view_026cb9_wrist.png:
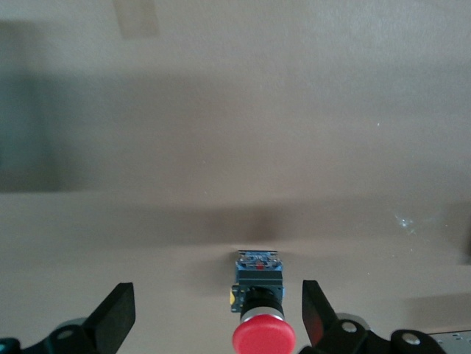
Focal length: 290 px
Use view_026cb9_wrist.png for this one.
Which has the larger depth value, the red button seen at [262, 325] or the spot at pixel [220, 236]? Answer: spot at pixel [220, 236]
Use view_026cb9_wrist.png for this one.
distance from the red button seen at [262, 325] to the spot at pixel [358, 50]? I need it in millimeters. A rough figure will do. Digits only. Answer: 181
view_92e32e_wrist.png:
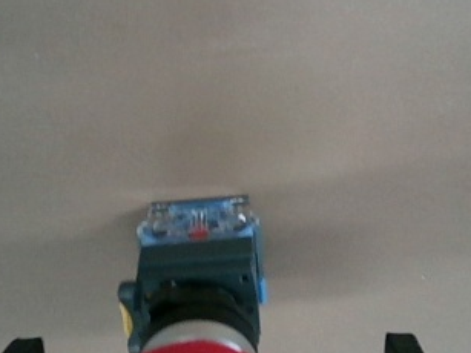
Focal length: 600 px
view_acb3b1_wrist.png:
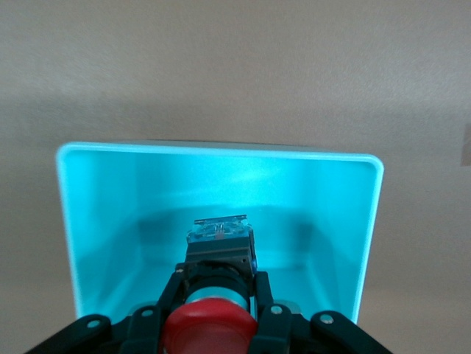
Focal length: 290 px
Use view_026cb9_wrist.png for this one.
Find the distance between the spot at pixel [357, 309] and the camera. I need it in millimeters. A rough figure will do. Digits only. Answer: 264
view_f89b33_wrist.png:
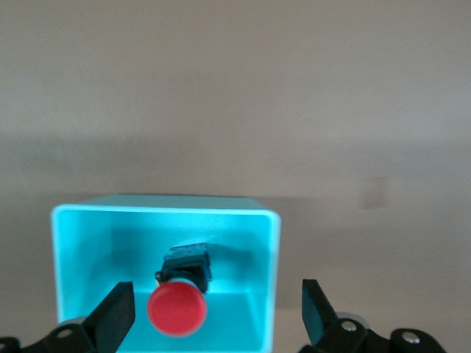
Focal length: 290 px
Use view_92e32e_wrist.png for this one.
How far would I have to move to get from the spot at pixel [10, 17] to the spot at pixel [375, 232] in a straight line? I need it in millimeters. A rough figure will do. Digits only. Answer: 134
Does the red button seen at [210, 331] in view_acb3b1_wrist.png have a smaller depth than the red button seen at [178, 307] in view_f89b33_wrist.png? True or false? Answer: true
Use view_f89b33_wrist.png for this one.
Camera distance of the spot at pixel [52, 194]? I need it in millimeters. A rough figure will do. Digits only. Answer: 245
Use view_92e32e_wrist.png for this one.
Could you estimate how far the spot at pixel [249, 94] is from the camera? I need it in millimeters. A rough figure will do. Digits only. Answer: 180
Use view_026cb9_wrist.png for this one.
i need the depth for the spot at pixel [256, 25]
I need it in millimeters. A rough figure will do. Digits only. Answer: 175
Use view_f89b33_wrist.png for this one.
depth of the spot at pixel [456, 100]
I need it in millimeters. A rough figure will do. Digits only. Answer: 251
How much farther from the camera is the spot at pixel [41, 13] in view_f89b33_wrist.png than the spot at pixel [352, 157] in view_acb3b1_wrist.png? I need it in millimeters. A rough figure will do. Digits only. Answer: 97
